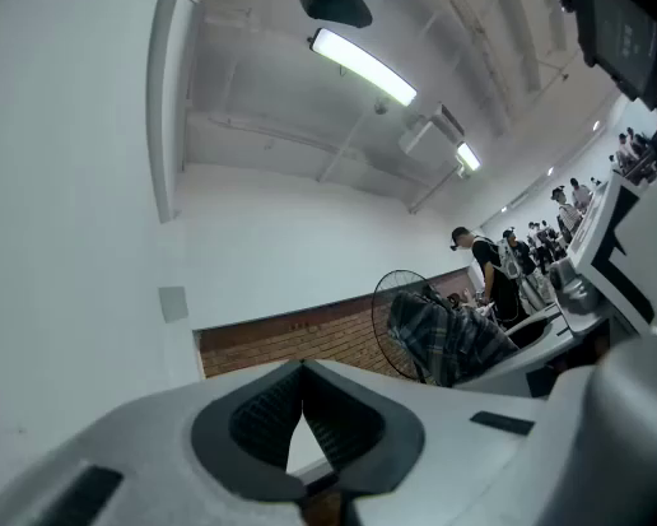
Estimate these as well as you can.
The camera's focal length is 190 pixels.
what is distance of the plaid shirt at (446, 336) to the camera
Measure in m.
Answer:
0.143 meters.
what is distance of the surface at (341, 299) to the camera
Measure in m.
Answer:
1.749 meters.
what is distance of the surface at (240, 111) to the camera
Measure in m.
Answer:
1.511 meters.
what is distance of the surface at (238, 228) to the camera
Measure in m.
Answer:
1.556 meters.
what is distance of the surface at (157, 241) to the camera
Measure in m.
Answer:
0.917 meters.
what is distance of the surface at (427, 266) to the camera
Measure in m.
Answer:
2.964 meters.
